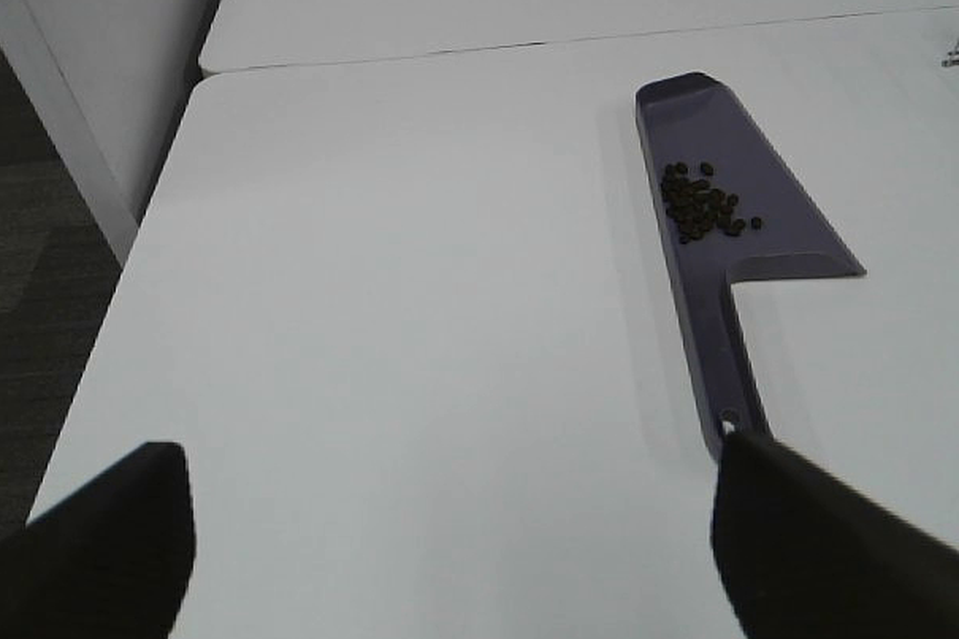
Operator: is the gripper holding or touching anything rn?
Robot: doesn't look like it, fingers are open
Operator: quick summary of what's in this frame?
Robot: A purple-grey dustpan-like scoop with a small pile of dark brown beans in it sits on a white table, with two dark gripper fingers at the bottom of the view.
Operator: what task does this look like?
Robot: Probably picking up the scoop with the beans in it, though the photo alone doesn't confirm it.
Operator: In which lateral direction, left or right, does the dustpan handle at (733, 382) sit relative to the gripper? Tell me briefly.
Robot: It's right for the dustpan handle at (733, 382).
